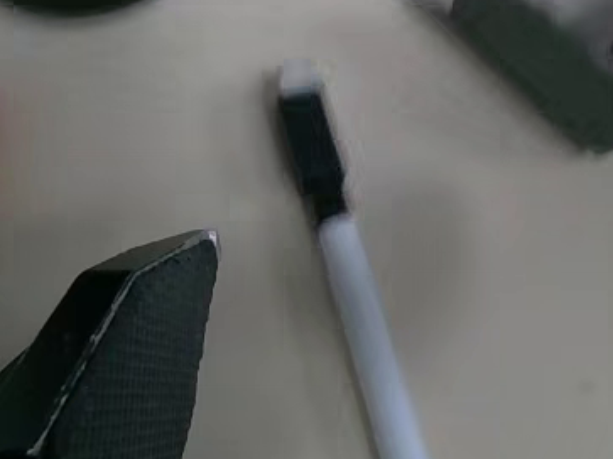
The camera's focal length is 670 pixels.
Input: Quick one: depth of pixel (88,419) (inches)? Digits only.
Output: 2.6
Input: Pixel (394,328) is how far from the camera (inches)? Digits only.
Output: 5.7
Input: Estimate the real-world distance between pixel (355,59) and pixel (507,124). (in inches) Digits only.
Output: 1.7
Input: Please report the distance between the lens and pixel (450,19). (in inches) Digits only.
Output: 6.9
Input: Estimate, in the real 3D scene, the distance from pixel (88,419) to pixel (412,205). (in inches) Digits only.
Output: 4.1
